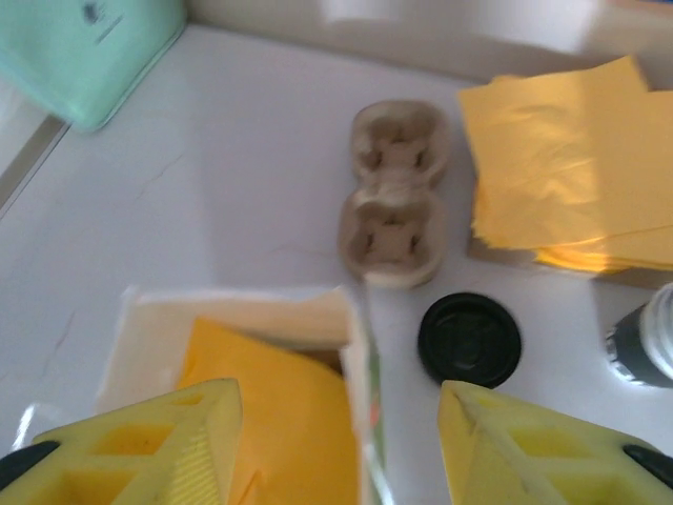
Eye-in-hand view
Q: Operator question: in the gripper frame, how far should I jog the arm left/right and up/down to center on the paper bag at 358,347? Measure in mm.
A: Right: 9 millimetres; down: 51 millimetres.
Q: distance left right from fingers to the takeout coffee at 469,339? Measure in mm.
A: Right: 122 millimetres.
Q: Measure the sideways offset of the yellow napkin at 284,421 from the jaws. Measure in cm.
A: Left: 3.6 centimetres.
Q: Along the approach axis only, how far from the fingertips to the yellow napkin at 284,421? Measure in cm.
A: 12.8 centimetres.
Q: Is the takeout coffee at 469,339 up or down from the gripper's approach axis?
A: Down.
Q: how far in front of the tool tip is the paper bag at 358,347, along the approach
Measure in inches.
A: 3.1 inches.
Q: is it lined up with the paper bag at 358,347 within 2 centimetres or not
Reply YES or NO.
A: NO.
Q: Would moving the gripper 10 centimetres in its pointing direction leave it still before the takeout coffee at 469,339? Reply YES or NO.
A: YES.
